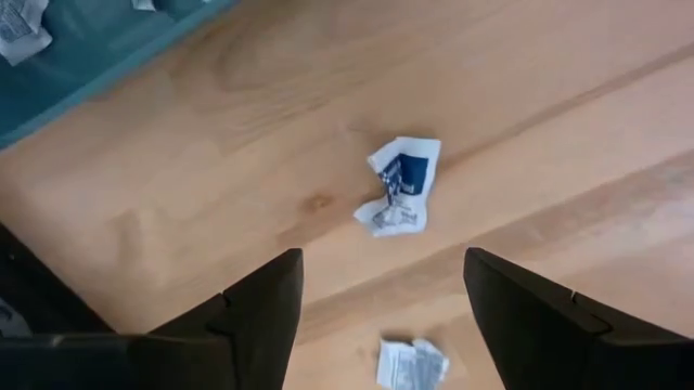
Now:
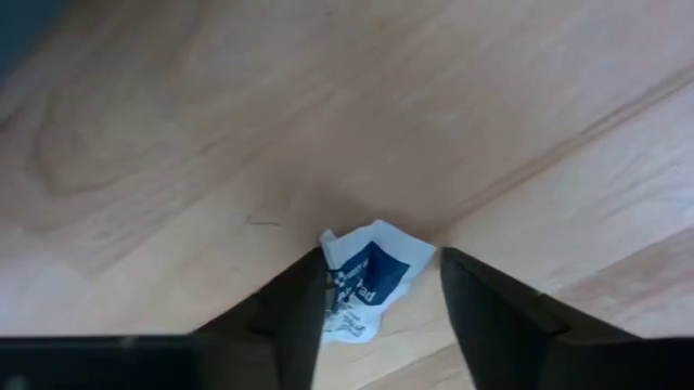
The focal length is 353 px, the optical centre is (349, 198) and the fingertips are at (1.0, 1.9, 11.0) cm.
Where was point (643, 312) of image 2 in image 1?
[589, 235]
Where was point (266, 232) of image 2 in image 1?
[358, 136]
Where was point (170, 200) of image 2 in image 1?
[301, 104]
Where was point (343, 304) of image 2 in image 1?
[395, 198]
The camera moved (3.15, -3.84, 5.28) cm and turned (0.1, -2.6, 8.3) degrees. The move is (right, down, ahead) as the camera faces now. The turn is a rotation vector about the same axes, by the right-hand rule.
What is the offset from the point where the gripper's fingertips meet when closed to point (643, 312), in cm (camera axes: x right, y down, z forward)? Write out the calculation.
Match in image 1: (589, 235)
Lens distortion: small
Without the rotation = (589, 235) rotated by (-0.1, 2.6, -8.3) degrees = (616, 199)
Disparity in y = 199 − 312 = -113 px
Pixels from centre = 199 − 198 = 1 px
Depth = (focal length × move down − pixels from centre × move ahead) ÷ disparity = (353 × (-3.84) − 1 × 5.28) ÷ (-113) = (-1355.52 − 5.28) ÷ (-113) = -1360.8 ÷ (-113) = 12.0 cm
Right of the camera ≈ 10.1 cm
Down from the camera ≈ 4.0 cm
Offset = (right, down, depth) − fingertips = (10.1, 4.0, 12.0) − (1.0, 1.9, 11.0) = (9.1, 2.1, 1.0) cm
Between the fingers? no
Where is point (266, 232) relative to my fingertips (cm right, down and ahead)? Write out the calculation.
Match in image 1: (358, 136)
Lens distortion: small
Without the rotation = (358, 136) rotated by (-0.1, 2.6, -8.3) degrees = (365, 135)
Disparity in x = 365 − 266 = 99 px
Pixels from centre = 365 − 349 = 16 px
Depth = (focal length × move right − pixels from centre × move ahead) ÷ disparity = (353 × 3.15 − 16 × 5.28) ÷ 99 = (1111.95 − 84.48) ÷ 99 = 1027.47 ÷ 99 = 10.4 cm
Right of the camera = (x − centre x) × depth ÷ focal length = (266 − 349) × 10.4 ÷ 353 = -2.4 cm
Down from the camera = (y − centre y) × depth ÷ focal length = (232 − 198) × 10.4 ÷ 353 = 1.0 cm
Offset = (right, down, depth) − fingertips = (-2.4, 1.0, 10.4) − (1.0, 1.9, 11.0) = (-3.4, -0.9, -0.6) cm
Between the fingers? maybe
